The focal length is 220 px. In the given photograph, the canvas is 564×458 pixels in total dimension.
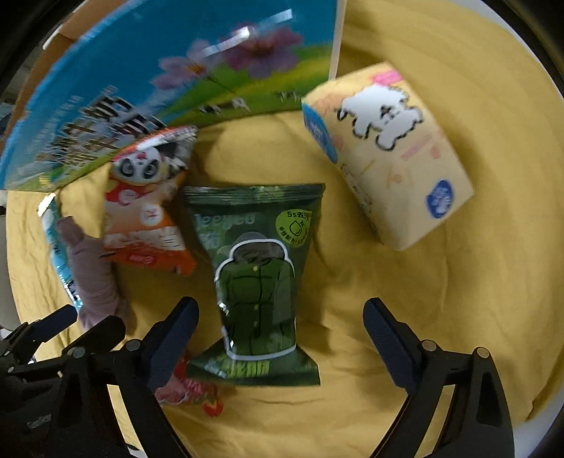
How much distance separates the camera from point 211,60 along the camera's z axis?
6.3cm

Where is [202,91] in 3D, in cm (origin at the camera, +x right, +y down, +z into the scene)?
(-3.8, -7.0, 8.3)

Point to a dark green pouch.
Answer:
(259,282)

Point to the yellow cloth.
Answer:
(476,282)

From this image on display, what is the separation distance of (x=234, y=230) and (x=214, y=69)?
7.3 centimetres

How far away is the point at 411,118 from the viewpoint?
70mm

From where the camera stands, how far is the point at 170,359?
6.9 cm

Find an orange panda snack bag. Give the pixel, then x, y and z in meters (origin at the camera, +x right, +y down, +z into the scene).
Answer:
(148, 208), at (-0.069, -0.015, 0.098)

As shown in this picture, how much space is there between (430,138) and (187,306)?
133 millimetres

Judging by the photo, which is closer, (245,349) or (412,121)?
(412,121)

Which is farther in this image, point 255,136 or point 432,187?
point 255,136

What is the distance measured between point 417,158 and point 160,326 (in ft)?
0.41

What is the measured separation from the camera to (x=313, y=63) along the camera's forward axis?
0.07 metres

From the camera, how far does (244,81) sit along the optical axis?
81 mm

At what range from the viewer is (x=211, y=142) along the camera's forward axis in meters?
0.11

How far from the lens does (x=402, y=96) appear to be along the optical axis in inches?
2.72

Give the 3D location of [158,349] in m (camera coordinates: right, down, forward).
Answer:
(-0.045, 0.041, 0.062)

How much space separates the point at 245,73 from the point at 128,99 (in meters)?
0.06

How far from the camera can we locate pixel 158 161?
0.10 metres

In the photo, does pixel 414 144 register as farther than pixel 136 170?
No

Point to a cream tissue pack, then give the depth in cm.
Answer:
(388,155), 7.4 cm
